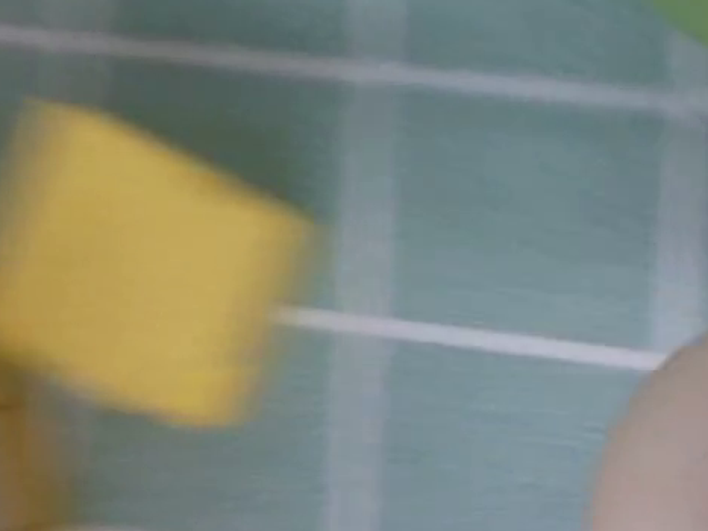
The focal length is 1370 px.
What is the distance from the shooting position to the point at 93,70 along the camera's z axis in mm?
225

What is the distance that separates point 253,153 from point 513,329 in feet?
0.164

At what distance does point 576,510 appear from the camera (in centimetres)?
21.5

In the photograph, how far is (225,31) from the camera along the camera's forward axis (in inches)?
8.71

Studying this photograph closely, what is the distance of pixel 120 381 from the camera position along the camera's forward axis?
0.190 metres

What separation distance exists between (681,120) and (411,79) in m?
0.042

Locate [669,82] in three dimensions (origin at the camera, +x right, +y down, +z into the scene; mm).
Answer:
(48, -28, 211)

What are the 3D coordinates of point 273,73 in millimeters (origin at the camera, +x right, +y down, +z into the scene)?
(-13, -31, 220)

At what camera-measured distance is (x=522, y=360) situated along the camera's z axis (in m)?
0.216

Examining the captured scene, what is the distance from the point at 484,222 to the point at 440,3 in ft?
0.115

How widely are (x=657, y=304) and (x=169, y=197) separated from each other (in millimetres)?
78

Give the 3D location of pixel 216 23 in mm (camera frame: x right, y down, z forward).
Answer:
(-22, -39, 221)

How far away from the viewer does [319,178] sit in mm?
219

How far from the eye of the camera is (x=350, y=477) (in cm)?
22.0

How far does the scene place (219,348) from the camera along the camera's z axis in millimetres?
191

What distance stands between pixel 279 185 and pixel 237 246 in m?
0.035

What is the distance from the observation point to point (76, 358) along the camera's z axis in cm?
19.1
